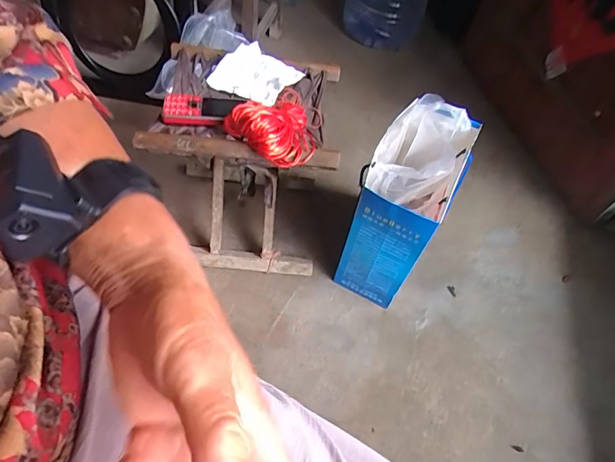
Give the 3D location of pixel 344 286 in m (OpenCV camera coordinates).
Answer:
(0.072, 0.109, 0.825)

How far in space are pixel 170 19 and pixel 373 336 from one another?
812mm

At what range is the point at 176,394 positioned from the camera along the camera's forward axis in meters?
0.159

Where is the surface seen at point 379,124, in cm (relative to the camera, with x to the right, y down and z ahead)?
(20.3, -29.8, 118.0)

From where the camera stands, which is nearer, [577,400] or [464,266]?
[577,400]

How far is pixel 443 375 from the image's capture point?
2.425ft

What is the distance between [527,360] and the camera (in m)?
0.767

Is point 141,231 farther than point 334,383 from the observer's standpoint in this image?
No

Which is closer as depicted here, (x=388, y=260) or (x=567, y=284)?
(x=388, y=260)

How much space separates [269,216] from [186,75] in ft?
0.904

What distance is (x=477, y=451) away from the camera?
67.3 centimetres

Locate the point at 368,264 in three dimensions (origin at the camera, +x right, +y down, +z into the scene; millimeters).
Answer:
(105, 58, 725)

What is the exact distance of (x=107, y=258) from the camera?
222mm

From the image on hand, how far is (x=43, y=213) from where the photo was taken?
0.185 m

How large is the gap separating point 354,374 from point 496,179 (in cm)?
63.2

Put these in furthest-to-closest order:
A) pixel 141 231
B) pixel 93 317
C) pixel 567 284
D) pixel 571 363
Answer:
pixel 567 284
pixel 571 363
pixel 93 317
pixel 141 231

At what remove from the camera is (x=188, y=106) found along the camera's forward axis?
0.604 m

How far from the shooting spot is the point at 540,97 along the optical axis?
1.079 meters

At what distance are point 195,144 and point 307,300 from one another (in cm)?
36.7

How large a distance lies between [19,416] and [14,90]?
0.181 m

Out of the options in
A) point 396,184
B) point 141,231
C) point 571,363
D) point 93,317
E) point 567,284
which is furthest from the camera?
point 567,284

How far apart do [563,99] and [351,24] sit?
71.3cm

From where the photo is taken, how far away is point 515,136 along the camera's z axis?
1.178m
